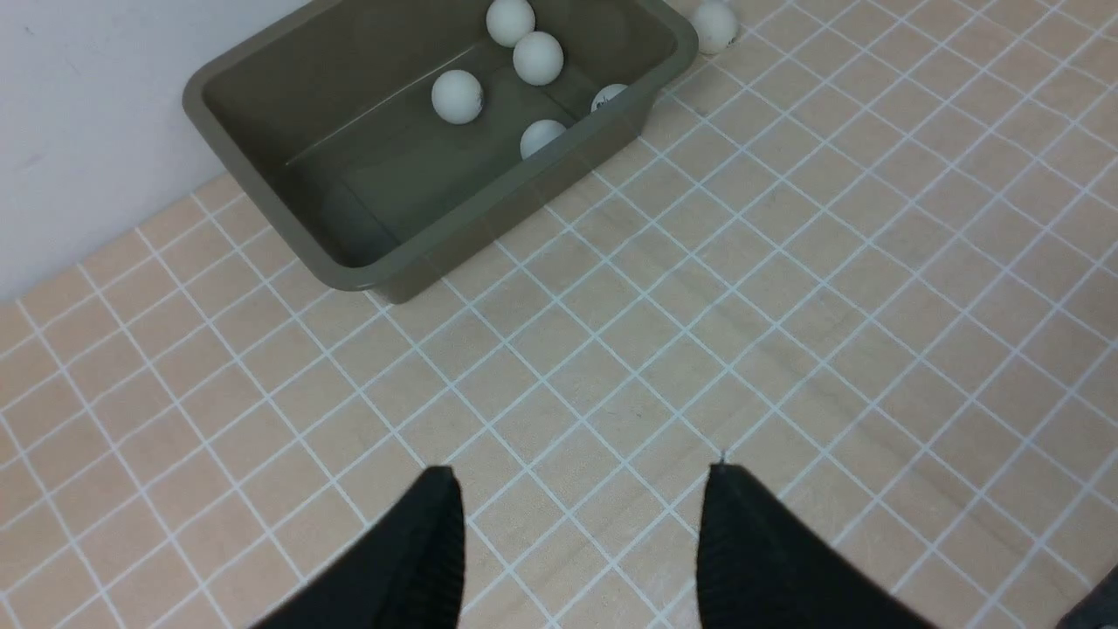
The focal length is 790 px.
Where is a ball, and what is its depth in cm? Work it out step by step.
Pixel: (537, 53)
Endpoints: (513, 58), (562, 58)
Size in pixels = 562 - 513 = 49 px
Physical size: about 3.9 cm
Distance = focal length * physical size / size in pixels = 790 * 3.9 / 49 = 62.9 cm
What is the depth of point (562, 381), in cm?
52.4
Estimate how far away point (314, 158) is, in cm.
62.2
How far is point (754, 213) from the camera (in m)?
0.577
